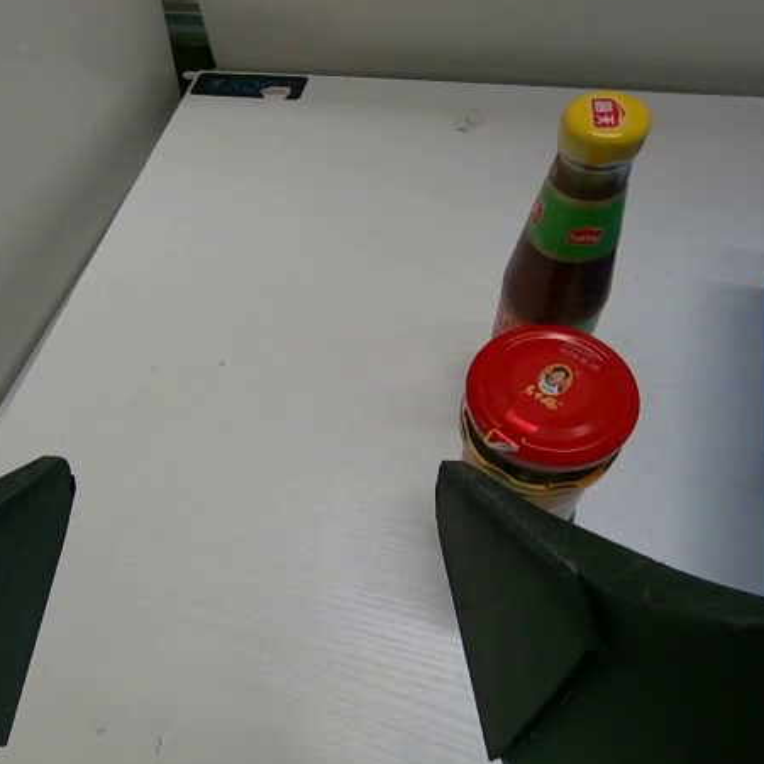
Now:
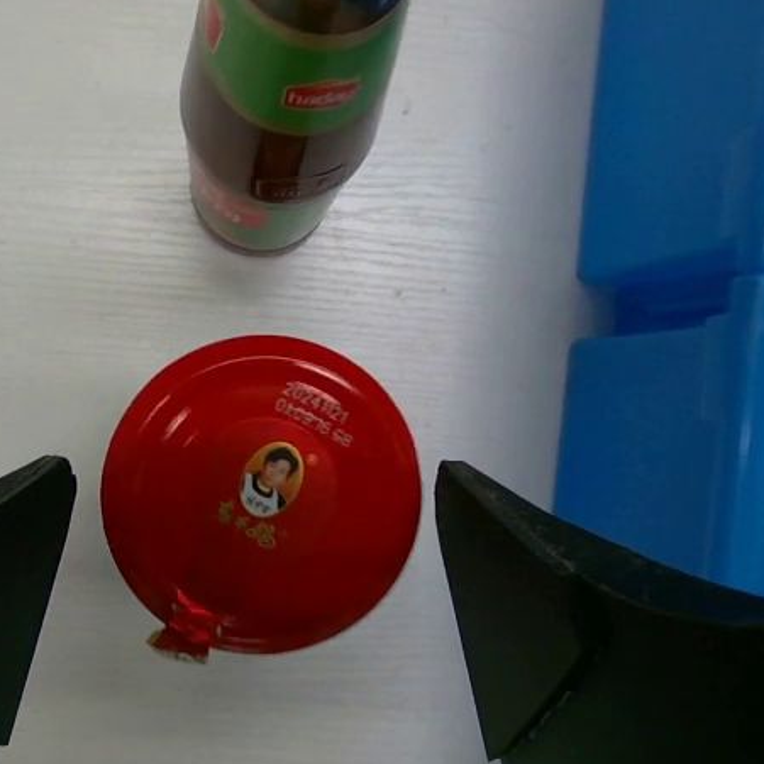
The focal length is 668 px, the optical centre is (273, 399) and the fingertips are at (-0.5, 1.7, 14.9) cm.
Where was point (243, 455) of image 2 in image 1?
[539, 367]
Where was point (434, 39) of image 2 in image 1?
[645, 308]
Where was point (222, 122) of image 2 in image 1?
[532, 271]
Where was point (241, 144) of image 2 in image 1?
[541, 282]
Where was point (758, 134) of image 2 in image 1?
out of view
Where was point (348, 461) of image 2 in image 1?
[596, 377]
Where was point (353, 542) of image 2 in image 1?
[599, 413]
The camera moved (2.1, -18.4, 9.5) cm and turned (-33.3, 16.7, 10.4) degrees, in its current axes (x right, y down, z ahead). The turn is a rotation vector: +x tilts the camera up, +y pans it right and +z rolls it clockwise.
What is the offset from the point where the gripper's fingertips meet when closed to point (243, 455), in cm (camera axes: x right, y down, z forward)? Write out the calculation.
In image 1: (539, 367)
Lens distortion: small
Corrected for the turn = (539, 367) rotated by (33.3, -16.7, -10.4) degrees = (313, -109)
Shift in y = -109 - 455 = -564 px
Pixels from centre = -109 - 399 = -508 px
Depth = (focal length * move down - pixels from centre * move ahead) / shift = (668 * (-18.4) - (-508) * 9.5) / (-564) = (-12291.2 - (-4826)) / (-564) = -7465.2 / (-564) = 13.2 cm
Right of the camera = (x - centre x) * depth / focal length = (243 - 273) * 13.2 / 668 = -0.6 cm
Down from the camera = (y - centre y) * depth / focal length = (455 - 399) * 13.2 / 668 = 1.1 cm
From the fingertips = (right, down, depth) - fingertips = (-0.6, 1.1, 13.2) - (-0.5, 1.7, 14.9) = (-0.1, -0.6, -1.7) cm
If I closed now, would that point be between the fingertips? maybe
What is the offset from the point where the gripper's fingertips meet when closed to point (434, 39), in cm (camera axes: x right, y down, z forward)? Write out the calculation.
In image 1: (645, 308)
Lens distortion: small
Corrected for the turn = (645, 308) rotated by (33.3, -16.7, -10.4) degrees = (426, -207)
Shift in y = -207 - 39 = -246 px
Pixels from centre = -207 - 399 = -606 px
Depth = (focal length * move down - pixels from centre * move ahead) / shift = (668 * (-18.4) - (-606) * 9.5) / (-246) = (-12291.2 - (-5757)) / (-246) = -6534.2 / (-246) = 26.6 cm
Right of the camera: about 6.5 cm
Down from the camera: about -14.5 cm
From the fingertips = (right, down, depth) - fingertips = (6.5, -14.5, 26.6) - (-0.5, 1.7, 14.9) = (7.0, -16.2, 11.7) cm
If I closed now, would that point be between the fingertips? no
